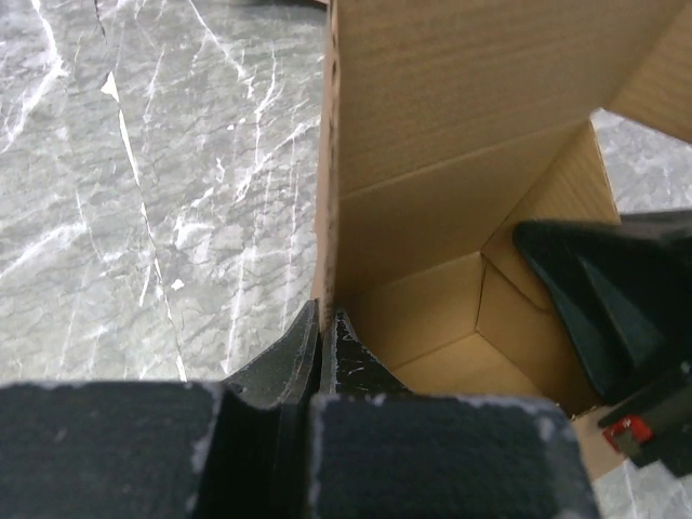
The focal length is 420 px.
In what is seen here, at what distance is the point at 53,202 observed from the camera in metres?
0.258

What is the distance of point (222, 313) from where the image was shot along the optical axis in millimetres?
246

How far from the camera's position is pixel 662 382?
4.58 inches

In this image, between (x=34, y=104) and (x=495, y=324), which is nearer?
(x=495, y=324)

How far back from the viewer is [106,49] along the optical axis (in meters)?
0.312

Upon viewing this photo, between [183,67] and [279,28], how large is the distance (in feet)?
0.290

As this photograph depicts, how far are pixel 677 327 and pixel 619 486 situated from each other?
16.7 cm

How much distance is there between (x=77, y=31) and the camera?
31.5 cm

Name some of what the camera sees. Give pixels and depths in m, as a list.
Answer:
- paper box [433, 162]: 0.141 m

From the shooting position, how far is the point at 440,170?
14.6cm

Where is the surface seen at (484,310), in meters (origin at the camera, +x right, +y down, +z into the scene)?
(0.080, 0.028, 0.242)

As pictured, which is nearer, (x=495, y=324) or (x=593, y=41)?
(x=593, y=41)

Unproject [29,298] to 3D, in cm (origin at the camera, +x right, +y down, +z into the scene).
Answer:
(-17.5, 2.0, 23.3)

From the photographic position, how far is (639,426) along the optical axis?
0.125m

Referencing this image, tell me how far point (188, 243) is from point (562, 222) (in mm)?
205

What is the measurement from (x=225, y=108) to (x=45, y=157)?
12.0 centimetres

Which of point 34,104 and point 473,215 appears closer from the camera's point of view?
point 473,215

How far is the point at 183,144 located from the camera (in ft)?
0.948
